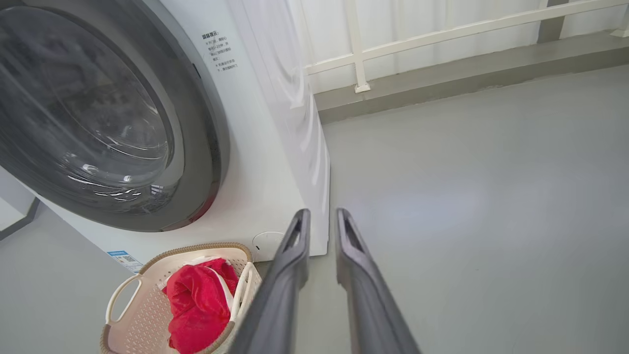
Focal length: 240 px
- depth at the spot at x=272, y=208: 0.502 m
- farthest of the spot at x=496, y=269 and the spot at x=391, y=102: the spot at x=391, y=102
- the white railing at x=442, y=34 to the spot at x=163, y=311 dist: 1.500 m
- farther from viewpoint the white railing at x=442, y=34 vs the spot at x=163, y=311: the white railing at x=442, y=34
